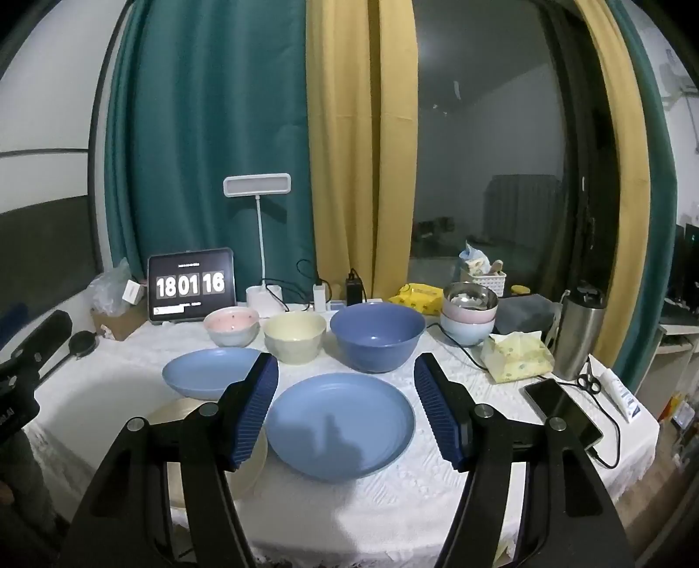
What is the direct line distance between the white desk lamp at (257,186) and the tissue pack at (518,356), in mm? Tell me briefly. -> ~616 mm
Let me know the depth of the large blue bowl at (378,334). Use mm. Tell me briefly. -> About 523 mm.
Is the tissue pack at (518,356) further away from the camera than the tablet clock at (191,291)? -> no
